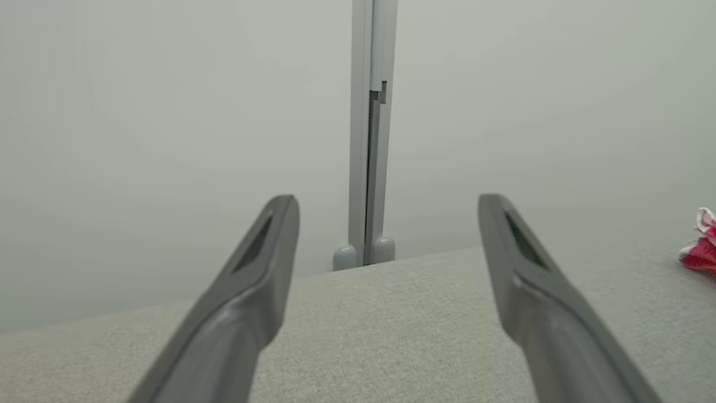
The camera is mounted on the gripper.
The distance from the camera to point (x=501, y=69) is 71.8 centimetres.
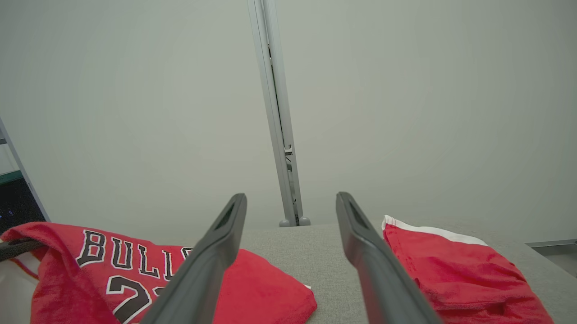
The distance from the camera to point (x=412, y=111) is 64.5 centimetres.
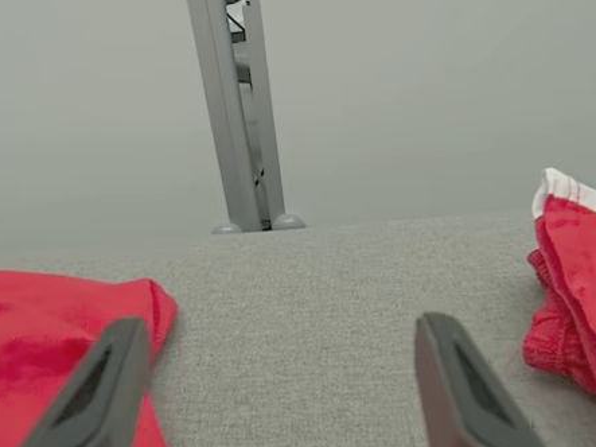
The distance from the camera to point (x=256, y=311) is 34.5 centimetres.
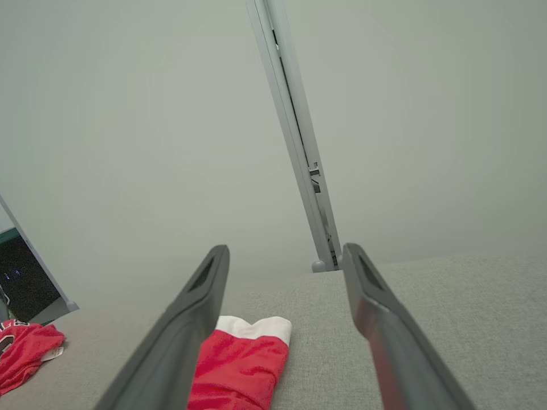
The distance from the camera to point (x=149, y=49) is 65.5 centimetres.
